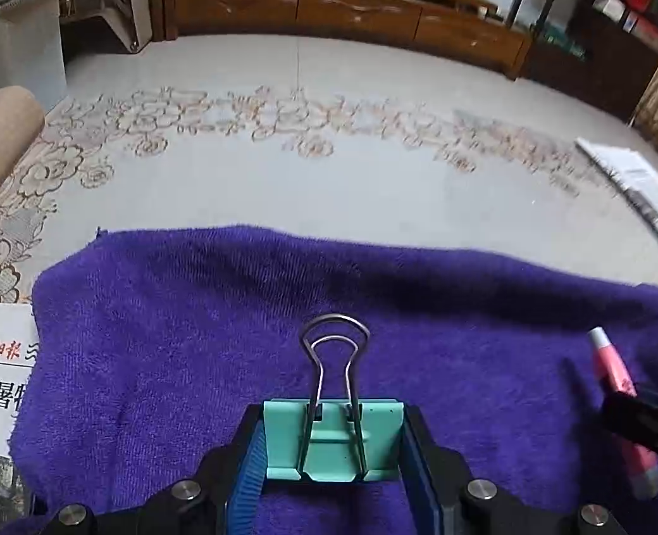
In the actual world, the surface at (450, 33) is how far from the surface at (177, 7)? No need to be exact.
The vector from the surface at (450, 33) to the surface at (177, 7) has a length of 4 ft.
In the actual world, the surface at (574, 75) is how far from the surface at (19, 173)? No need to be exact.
The vector from the surface at (574, 75) to the surface at (19, 173) has a length of 8 ft.
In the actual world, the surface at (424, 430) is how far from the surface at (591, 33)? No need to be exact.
The vector from the surface at (424, 430) to the surface at (591, 33) has a length of 9 ft.
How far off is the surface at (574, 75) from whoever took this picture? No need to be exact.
From the viewpoint of this photo, the surface at (574, 75) is 6 ft away.
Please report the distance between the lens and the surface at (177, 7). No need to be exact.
Measured from the camera, the surface at (177, 7) is 5 ft away.
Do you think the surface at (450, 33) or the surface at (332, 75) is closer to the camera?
Comparing how far the surface at (450, 33) and the surface at (332, 75) are from the camera, the nearer is the surface at (332, 75).
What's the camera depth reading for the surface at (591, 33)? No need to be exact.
The distance from the camera to the surface at (591, 33) is 5 ft.
